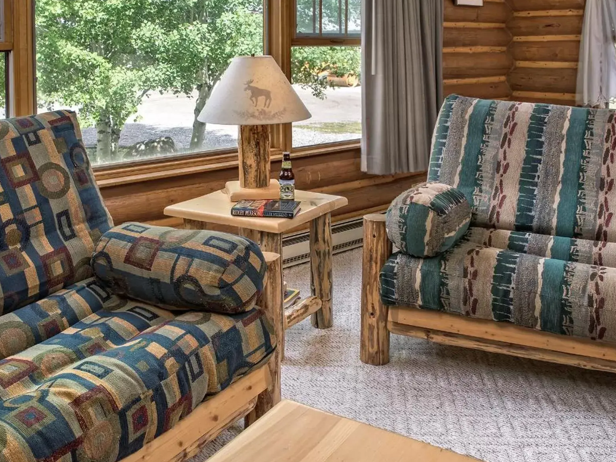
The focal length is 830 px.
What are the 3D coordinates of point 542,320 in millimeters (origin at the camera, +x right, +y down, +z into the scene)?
(766, 292, 2736)

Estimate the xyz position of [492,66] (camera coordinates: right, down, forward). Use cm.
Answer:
(133, -119, 600)

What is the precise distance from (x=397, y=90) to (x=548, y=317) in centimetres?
240

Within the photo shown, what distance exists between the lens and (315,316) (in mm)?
3503

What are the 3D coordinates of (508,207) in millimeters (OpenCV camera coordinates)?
(780, -91, 3236)

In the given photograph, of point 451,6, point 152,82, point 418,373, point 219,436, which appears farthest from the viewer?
point 451,6

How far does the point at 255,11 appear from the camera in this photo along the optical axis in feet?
14.0

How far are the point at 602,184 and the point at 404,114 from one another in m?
1.88

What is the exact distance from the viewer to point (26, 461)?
1561 mm

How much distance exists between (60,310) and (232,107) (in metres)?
1.11

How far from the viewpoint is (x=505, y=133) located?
3.36 meters

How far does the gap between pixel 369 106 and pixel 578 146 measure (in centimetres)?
169

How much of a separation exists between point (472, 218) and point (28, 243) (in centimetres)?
173

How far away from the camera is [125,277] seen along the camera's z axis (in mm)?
2390

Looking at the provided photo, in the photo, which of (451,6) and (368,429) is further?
(451,6)

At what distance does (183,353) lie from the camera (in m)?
2.02

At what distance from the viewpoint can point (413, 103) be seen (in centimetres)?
495

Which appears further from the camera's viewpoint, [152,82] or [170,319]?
[152,82]

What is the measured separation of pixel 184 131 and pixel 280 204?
1140 millimetres

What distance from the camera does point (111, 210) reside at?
3652 millimetres

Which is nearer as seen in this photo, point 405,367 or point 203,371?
point 203,371

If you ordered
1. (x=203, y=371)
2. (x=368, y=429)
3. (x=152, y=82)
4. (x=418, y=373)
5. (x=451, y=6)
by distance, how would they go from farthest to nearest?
(x=451, y=6), (x=152, y=82), (x=418, y=373), (x=203, y=371), (x=368, y=429)

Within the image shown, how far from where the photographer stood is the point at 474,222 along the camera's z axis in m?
3.30
